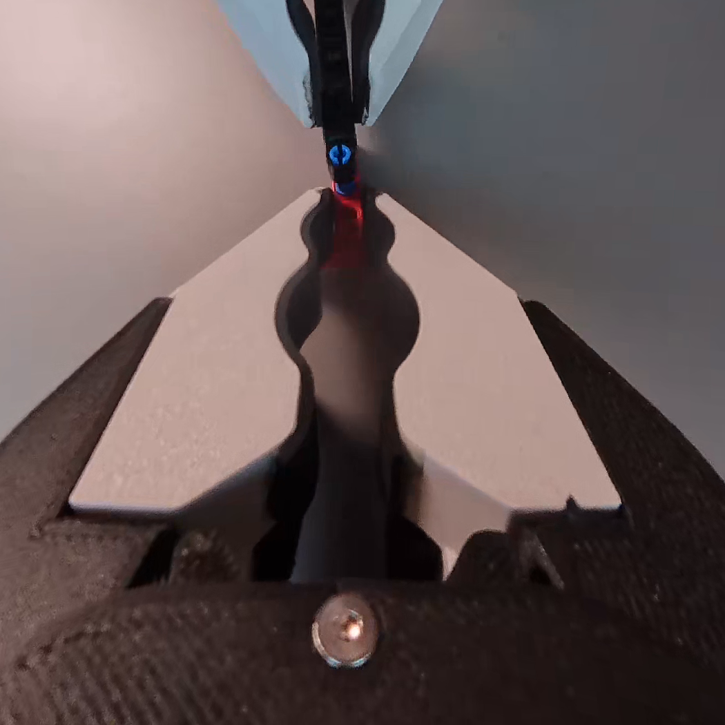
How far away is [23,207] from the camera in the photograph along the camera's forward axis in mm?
160

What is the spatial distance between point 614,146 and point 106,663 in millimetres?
155

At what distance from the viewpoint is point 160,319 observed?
0.091 metres

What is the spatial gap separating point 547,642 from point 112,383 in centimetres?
6.2

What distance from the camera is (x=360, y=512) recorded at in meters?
0.146

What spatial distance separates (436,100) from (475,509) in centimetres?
12.3

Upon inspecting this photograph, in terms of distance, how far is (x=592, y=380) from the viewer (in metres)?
0.084

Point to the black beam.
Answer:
(330, 31)

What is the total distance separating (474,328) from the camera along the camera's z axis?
0.091m

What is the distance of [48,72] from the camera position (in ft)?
0.532

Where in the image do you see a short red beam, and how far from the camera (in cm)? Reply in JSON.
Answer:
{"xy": [346, 235], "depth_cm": 14.5}

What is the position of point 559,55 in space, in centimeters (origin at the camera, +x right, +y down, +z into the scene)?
(5.7, -9.0, 14.7)

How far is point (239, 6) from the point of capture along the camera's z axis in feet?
0.320

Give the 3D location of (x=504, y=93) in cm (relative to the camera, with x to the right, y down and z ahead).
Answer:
(4.1, -7.8, 14.9)

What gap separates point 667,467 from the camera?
7.4 centimetres

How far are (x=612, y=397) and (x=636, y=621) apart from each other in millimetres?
30

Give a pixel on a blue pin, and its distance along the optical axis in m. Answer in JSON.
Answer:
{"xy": [339, 153], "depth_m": 0.130}
